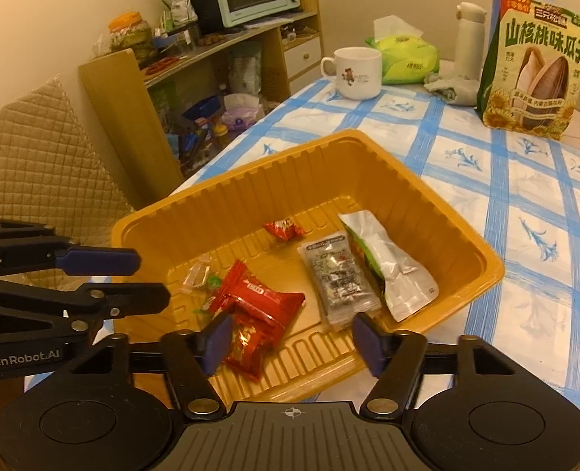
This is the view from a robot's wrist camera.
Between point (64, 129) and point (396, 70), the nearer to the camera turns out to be point (396, 70).
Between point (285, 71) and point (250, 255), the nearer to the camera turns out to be point (250, 255).
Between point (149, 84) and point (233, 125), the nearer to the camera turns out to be point (149, 84).
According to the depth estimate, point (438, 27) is 84 centimetres from the camera.
